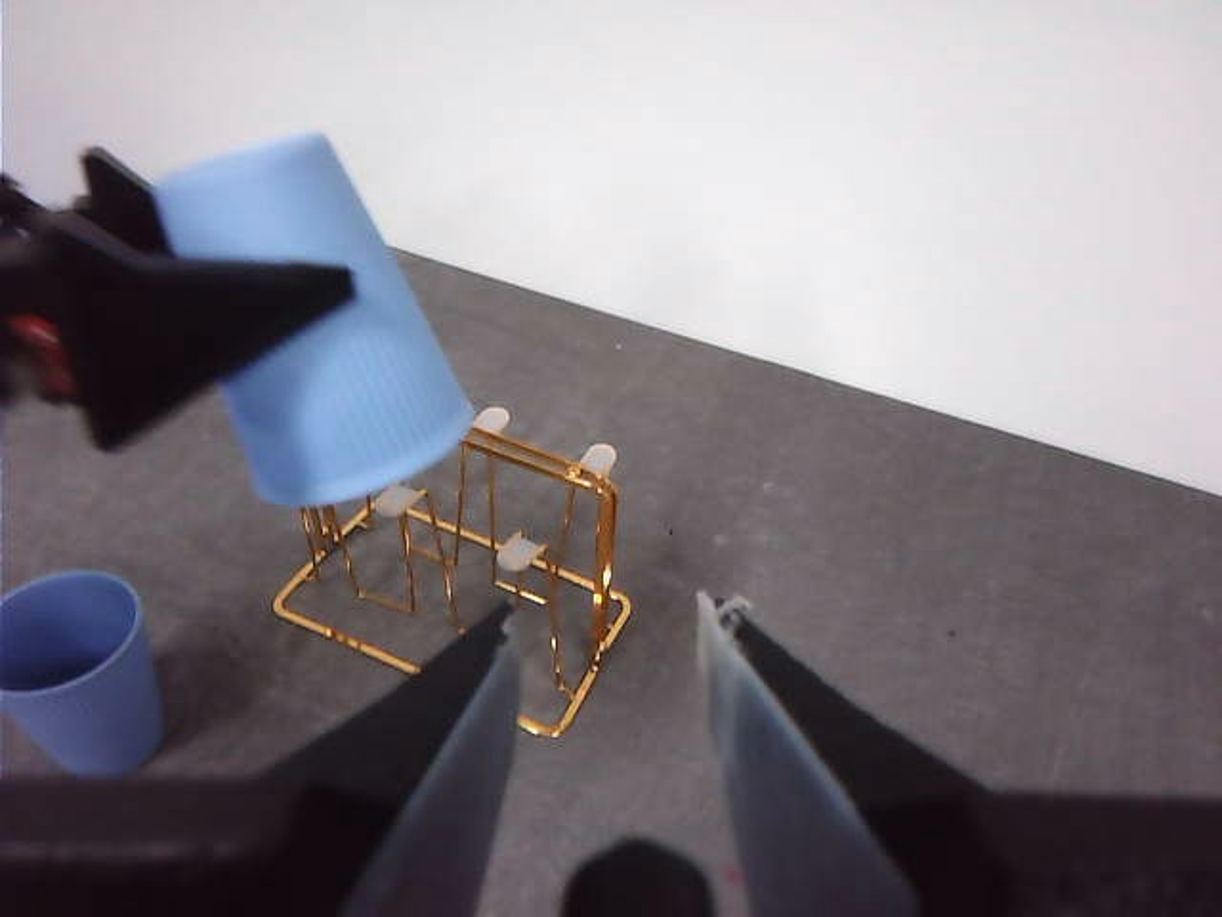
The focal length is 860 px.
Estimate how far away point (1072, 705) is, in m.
0.605
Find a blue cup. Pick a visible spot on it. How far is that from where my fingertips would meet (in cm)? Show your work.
Where the fingertips would meet: pixel (625, 621), depth: about 13.4 cm
Blue cup: pixel (354, 405), depth: about 28.4 cm
Forward = object depth - fingertip depth = 28.4 - 13.4 = 15.0 cm
Right of the fingertips: about -9.0 cm
Down from the fingertips: about -4.2 cm
Straight-line distance = sqrt(forward^2 + right^2 + down^2) = sqrt(15.0^2 + (-9.0)^2 + (-4.2)^2) = 18.0 cm
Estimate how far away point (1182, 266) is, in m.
0.703
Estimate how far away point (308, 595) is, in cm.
61.4
